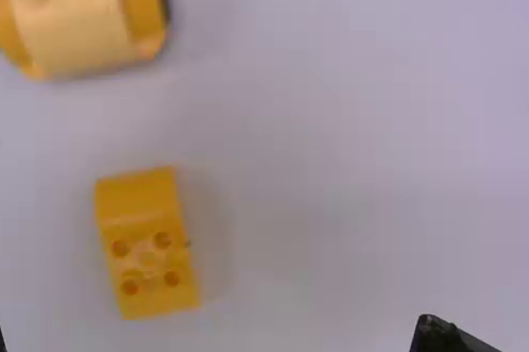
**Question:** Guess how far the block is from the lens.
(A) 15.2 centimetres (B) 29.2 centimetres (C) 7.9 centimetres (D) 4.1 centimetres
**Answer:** A

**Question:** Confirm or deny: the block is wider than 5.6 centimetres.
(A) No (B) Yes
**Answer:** A

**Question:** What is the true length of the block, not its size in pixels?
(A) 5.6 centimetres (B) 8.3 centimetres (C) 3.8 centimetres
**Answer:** A

